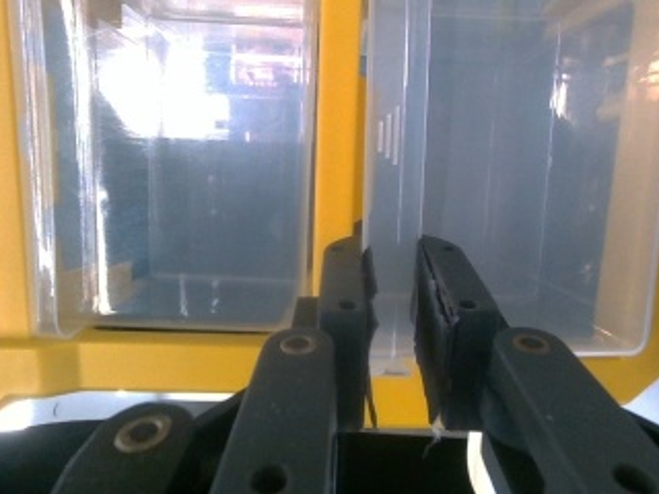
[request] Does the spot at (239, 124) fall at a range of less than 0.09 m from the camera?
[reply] No
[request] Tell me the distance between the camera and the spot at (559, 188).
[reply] The photo places the spot at (559, 188) at a depth of 0.128 m.
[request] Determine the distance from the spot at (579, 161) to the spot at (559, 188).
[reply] As the crow flies, the spot at (579, 161) to the spot at (559, 188) is 0.009 m.
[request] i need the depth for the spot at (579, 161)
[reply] The spot at (579, 161) is at a depth of 0.124 m.
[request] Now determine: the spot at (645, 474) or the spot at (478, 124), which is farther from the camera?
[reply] Of the spot at (645, 474) and the spot at (478, 124), the one farther from the camera is the spot at (478, 124).
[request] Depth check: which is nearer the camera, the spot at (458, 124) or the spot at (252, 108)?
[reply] Of the spot at (458, 124) and the spot at (252, 108), nearest the camera position is the spot at (458, 124).
